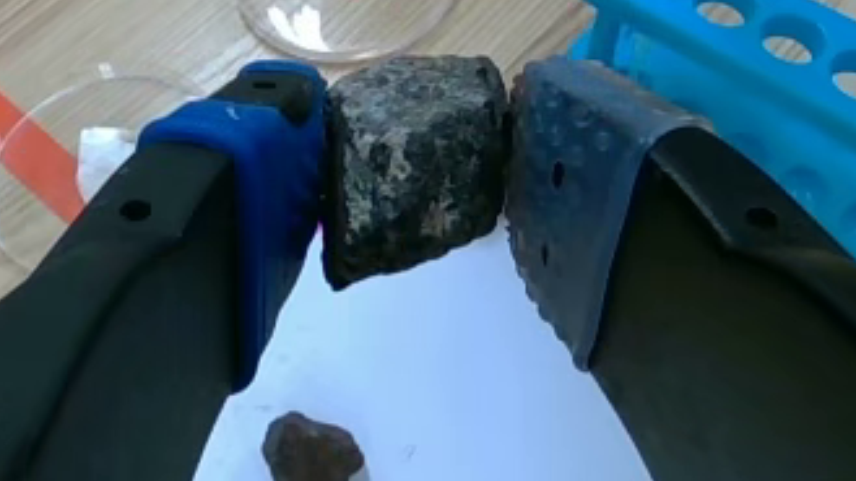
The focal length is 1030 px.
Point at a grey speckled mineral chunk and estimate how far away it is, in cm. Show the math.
Location: (417, 123)
Edges: (416, 58), (416, 263)
Apparent size = 263 − 58 = 205 px
Real size ≈ 2.9 cm
Distance = focal length × real size ÷ apparent size = 1030 × 2.9 ÷ 205 = 14.6 cm
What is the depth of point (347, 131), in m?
0.137
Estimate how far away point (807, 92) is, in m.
0.286
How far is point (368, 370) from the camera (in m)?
0.324
